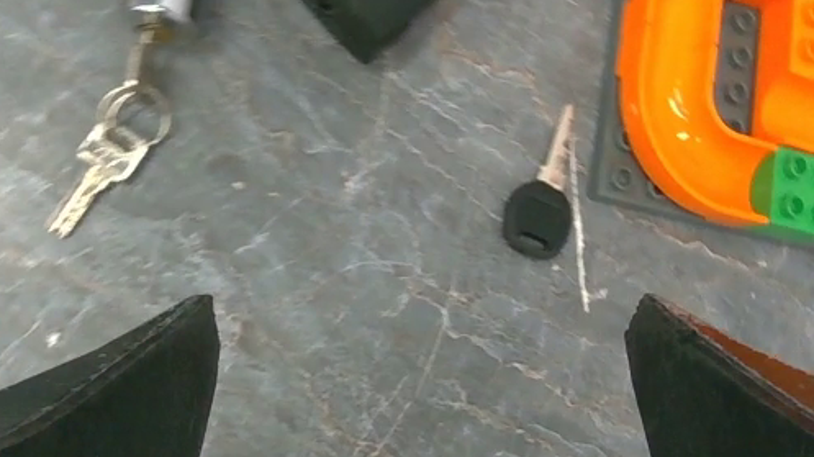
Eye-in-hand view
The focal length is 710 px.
To close the sideways distance to the key at pixel (113, 156), should the arm shift left or right as seen by the wrist camera? left
Would a gripper entering from the left border of the photo reach the key at pixel (113, 156) sooner than one entering from the right border? yes
